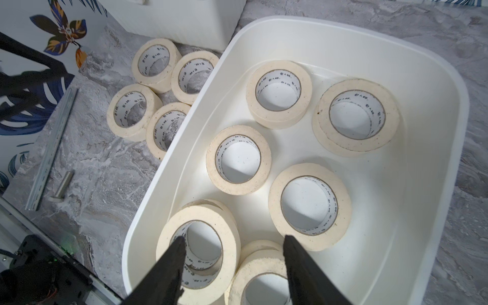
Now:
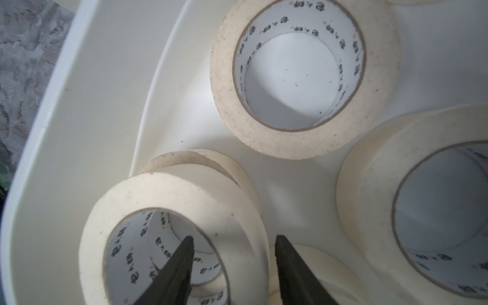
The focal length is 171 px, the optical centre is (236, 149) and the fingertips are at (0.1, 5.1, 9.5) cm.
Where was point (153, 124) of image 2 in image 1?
[180, 190]
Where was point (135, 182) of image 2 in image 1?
[182, 212]
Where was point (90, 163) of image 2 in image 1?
[155, 211]
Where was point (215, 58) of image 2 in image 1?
[207, 159]
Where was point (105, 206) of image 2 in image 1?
[169, 225]
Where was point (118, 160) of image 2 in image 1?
[165, 210]
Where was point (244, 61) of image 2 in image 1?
[220, 156]
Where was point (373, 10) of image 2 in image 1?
[259, 138]
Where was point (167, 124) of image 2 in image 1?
[186, 190]
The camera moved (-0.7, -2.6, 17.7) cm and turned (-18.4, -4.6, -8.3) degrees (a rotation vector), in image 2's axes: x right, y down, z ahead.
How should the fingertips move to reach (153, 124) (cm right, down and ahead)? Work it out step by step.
Match in image 1: (180, 190)
Lens distortion: small
Without the rotation = (180, 190) rotated by (18.4, 4.6, 8.3) degrees = (195, 127)
Disparity in x = 195 − 153 = 42 px
Pixels from centre = 195 − 236 = -41 px
Depth = (focal length × move right − pixels from centre × move ahead) ÷ disparity = (171 × (-0.7) − (-41) × 17.7) ÷ 42 = (-119.7 − (-725.7)) ÷ 42 = 606 ÷ 42 = 14.4 cm
Right of the camera ≈ -6.9 cm
Down from the camera ≈ -1.9 cm
Offset = (right, down, depth) − fingertips = (-6.9, -1.9, 14.4) − (0.1, 5.1, 9.5) = (-7.0, -7.0, 4.9) cm
Would closing now pinch that exact spot? no
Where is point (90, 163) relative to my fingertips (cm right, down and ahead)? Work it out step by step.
Match in image 1: (155, 211)
Lens distortion: small
Without the rotation = (155, 211) rotated by (18.4, 4.6, 8.3) degrees = (171, 143)
Disparity in x = 171 − 90 = 81 px
Pixels from centre = 171 − 236 = -65 px
Depth = (focal length × move right − pixels from centre × move ahead) ÷ disparity = (171 × (-0.7) − (-65) × 17.7) ÷ 81 = (-119.7 − (-1150.5)) ÷ 81 = 1030.8 ÷ 81 = 12.7 cm
Right of the camera = (x − centre x) × depth ÷ focal length = (90 − 236) × 12.7 ÷ 171 = -10.8 cm
Down from the camera = (y − centre y) × depth ÷ focal length = (163 − 149) × 12.7 ÷ 171 = 1.0 cm
Offset = (right, down, depth) − fingertips = (-10.8, 1.0, 12.7) − (0.1, 5.1, 9.5) = (-10.9, -4.1, 3.2) cm
Would closing now pinch that exact spot? no
